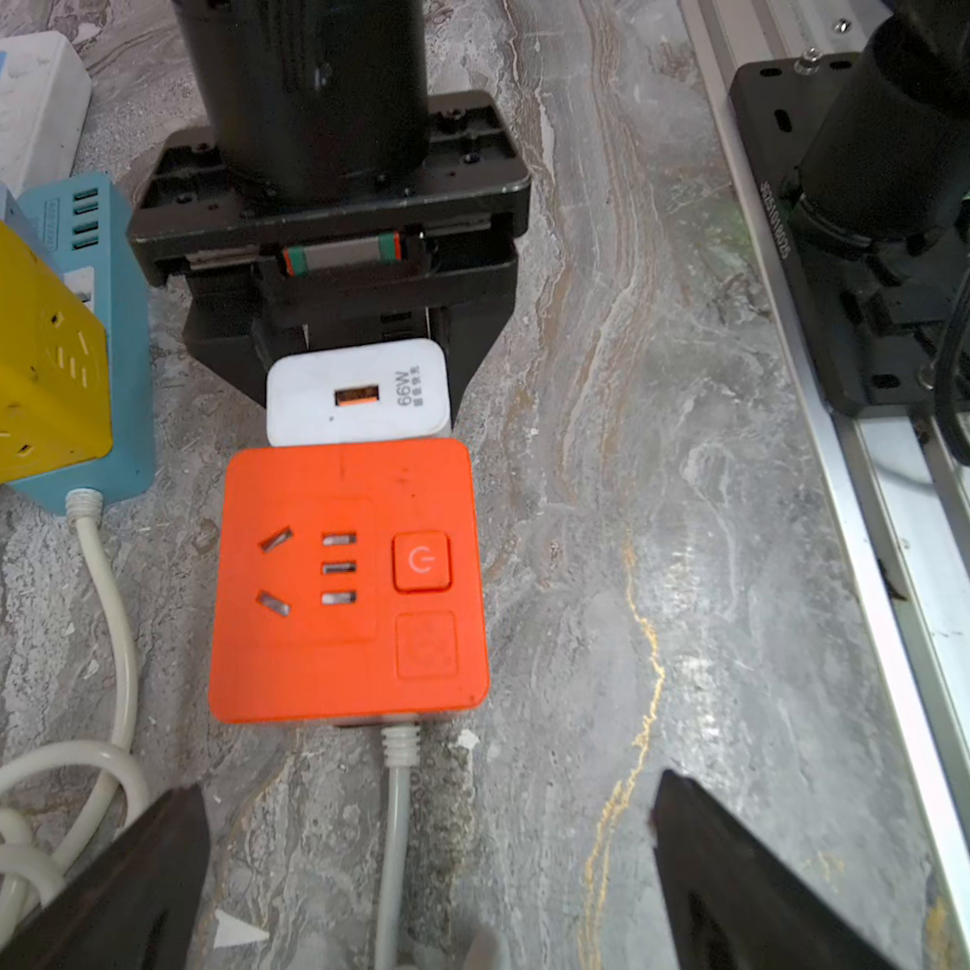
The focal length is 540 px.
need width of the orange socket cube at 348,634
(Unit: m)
0.064
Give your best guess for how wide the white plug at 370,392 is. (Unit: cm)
2.6
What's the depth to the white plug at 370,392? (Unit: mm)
150
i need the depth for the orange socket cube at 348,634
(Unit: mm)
128
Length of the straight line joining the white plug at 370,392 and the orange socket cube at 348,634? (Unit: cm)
6.1
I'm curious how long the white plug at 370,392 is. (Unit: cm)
5.0
